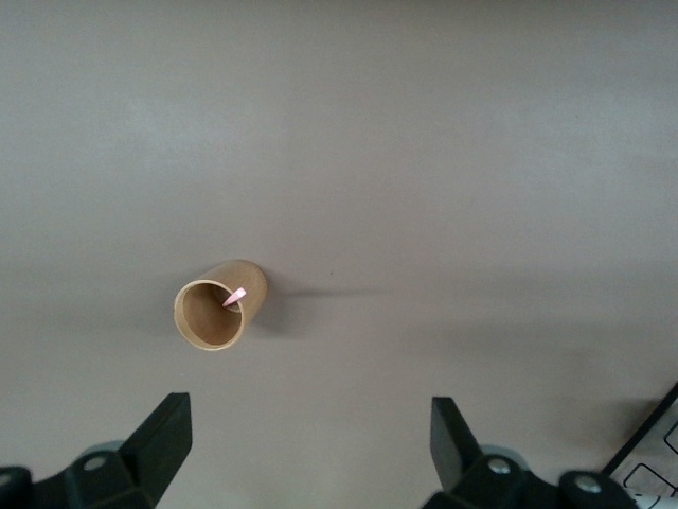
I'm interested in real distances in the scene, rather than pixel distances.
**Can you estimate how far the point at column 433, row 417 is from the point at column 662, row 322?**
~23.7 in

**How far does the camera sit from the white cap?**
No white cap in view, so I can't say.

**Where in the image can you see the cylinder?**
column 216, row 306

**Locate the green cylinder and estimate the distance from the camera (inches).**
I can't see the green cylinder here.

